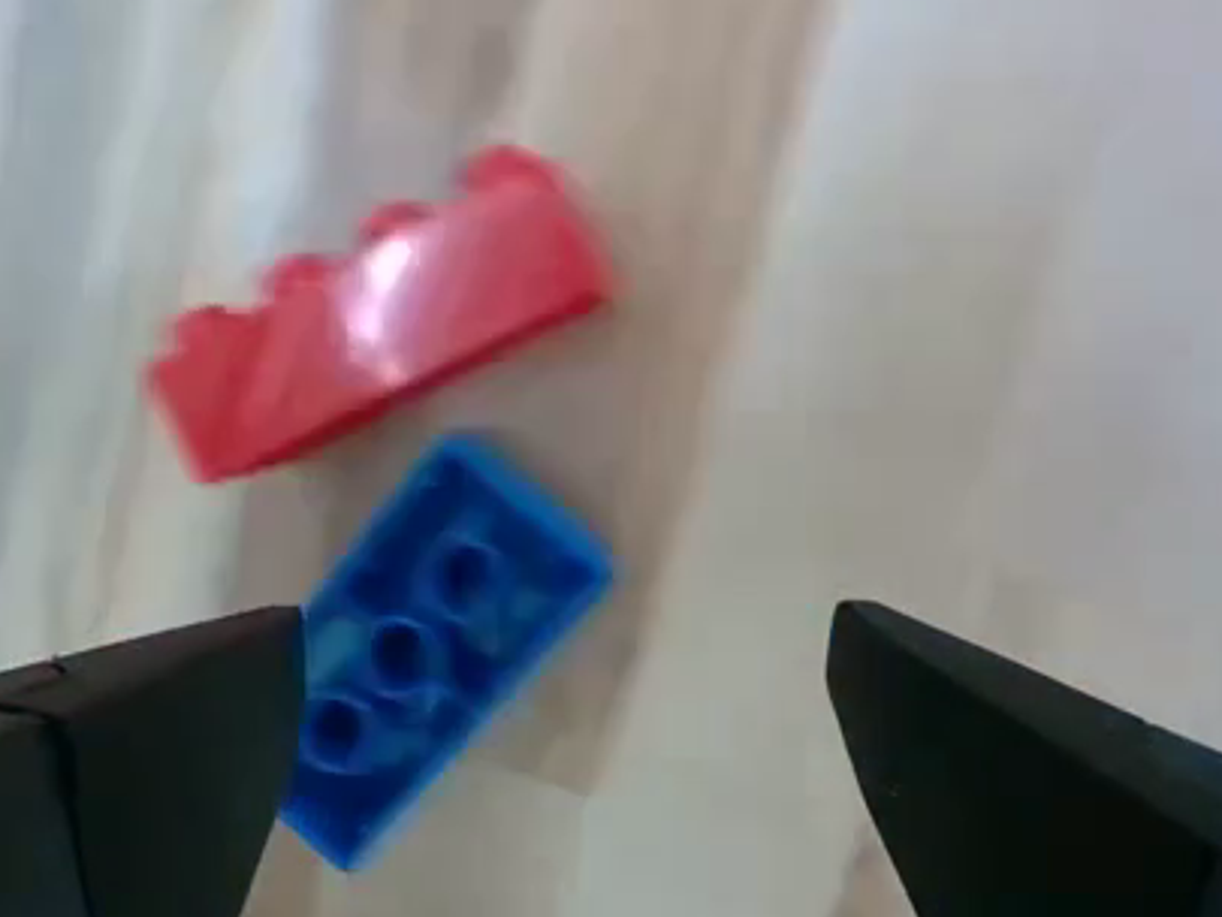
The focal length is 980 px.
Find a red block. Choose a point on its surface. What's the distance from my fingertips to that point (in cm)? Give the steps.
Where the fingertips would meet: at (568, 651), depth ≈ 11.0 cm
Red block: at (472, 272), depth ≈ 14.2 cm
Forward = object depth − fingertip depth = 14.2 − 11.0 = 3.2 cm
Right of the fingertips ≈ -1.1 cm
Down from the fingertips ≈ -4.9 cm
Distance = √(forward² + right² + down²) = √(3.2² + (-1.1)² + (-4.9)²) = 6.0 cm
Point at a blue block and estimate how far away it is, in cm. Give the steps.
Pixel: (472, 574)
Edges: (327, 583), (488, 720)
Apparent size = √((488 − 327)² + (720 − 583)²) = 211 px
Real size ≈ 3.3 cm
Depth = focal length × real size ÷ apparent size = 980 × 3.3 ÷ 211 = 15.3 cm
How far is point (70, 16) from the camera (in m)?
0.175
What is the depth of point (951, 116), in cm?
15.8
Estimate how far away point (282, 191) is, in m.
0.173
